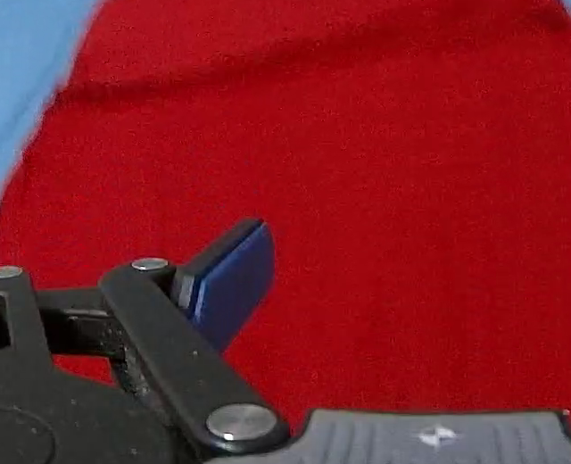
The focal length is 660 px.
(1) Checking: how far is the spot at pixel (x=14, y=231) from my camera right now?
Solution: I'd say 0.528 metres.
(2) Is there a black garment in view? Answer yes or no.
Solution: no
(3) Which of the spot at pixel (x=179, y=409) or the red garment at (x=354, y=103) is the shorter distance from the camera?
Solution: The closer one is the spot at pixel (x=179, y=409).
